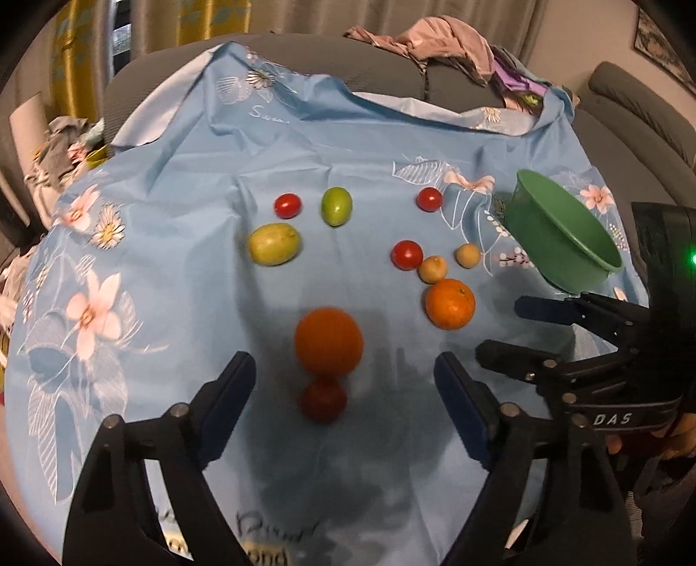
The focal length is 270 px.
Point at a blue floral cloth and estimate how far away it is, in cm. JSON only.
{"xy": [146, 289], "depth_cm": 18.2}
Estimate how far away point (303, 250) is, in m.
0.234
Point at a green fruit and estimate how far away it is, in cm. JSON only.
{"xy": [337, 201], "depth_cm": 24.6}
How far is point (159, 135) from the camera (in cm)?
36.8
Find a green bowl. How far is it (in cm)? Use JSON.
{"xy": [561, 236], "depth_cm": 21.6}
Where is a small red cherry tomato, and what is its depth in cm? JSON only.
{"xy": [288, 205], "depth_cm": 24.9}
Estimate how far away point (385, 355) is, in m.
0.185
